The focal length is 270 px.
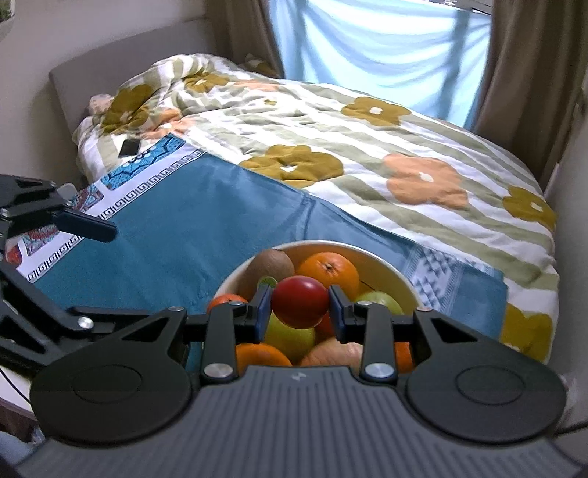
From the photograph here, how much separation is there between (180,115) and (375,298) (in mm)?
1161

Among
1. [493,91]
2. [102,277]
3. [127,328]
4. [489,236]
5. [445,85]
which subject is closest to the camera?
[127,328]

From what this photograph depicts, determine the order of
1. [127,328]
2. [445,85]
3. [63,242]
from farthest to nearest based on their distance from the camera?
[445,85] > [63,242] > [127,328]

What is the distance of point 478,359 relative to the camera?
0.053m

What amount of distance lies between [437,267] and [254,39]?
1794 mm

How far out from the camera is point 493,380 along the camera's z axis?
0.144 feet

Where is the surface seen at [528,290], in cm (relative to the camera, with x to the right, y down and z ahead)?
(52.8, 14.8, 44.4)

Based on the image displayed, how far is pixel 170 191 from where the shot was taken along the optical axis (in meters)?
0.399

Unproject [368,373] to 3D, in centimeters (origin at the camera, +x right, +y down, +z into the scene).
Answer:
(1.7, 3.5, 5.7)

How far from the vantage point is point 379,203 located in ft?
2.252

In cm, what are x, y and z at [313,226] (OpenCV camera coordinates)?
(2.1, 0.1, 35.0)

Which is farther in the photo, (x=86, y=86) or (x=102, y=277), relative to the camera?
(x=86, y=86)

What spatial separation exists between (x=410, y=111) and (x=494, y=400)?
121.9 cm

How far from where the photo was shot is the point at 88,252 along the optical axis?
0.307 metres

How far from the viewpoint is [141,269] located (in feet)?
0.966

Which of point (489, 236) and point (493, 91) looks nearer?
point (489, 236)

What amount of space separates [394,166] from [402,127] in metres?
0.298

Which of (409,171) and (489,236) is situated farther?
(409,171)

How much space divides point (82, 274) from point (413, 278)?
16.71 inches

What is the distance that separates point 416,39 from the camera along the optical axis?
108.5cm

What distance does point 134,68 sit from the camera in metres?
1.099

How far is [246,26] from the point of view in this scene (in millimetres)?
1423

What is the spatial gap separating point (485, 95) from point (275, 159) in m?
1.077
